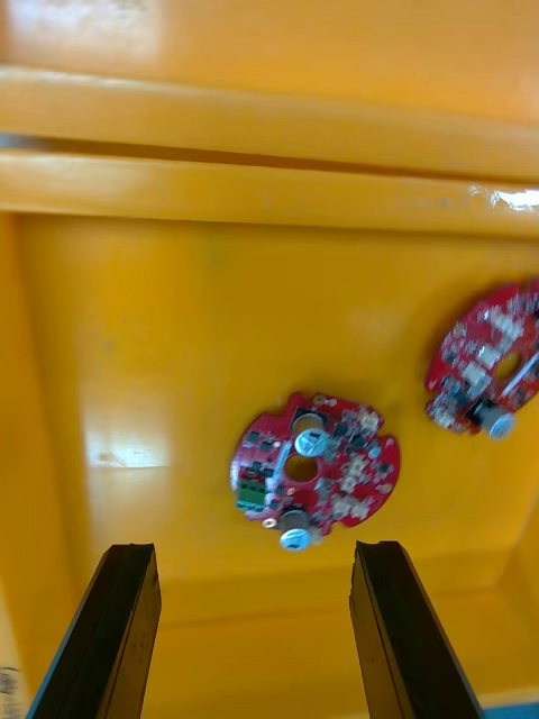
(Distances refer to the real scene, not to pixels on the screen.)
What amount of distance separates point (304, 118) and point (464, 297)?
14.1 cm

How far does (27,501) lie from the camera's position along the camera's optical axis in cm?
19.5

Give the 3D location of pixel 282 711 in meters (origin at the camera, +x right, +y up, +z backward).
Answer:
(0.014, -0.215, -0.259)

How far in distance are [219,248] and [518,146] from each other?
0.11 meters

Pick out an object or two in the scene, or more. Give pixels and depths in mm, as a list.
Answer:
- circuit board (313, 472): 246 mm

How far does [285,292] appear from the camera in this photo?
0.20 meters

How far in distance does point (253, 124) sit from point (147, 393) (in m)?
0.14

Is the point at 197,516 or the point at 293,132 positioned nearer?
the point at 293,132

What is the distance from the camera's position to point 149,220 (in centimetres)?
18.0

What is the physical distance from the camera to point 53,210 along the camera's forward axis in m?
0.12

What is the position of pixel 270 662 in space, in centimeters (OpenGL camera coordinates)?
(0.7, -20.0, -27.8)

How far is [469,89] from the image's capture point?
0.584 feet

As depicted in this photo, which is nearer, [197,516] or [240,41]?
[240,41]

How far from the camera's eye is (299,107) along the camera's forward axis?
11.5 centimetres

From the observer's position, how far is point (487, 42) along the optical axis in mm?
172

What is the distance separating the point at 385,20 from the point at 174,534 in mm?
266

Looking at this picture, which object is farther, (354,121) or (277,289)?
(277,289)

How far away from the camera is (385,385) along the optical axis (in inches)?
9.20
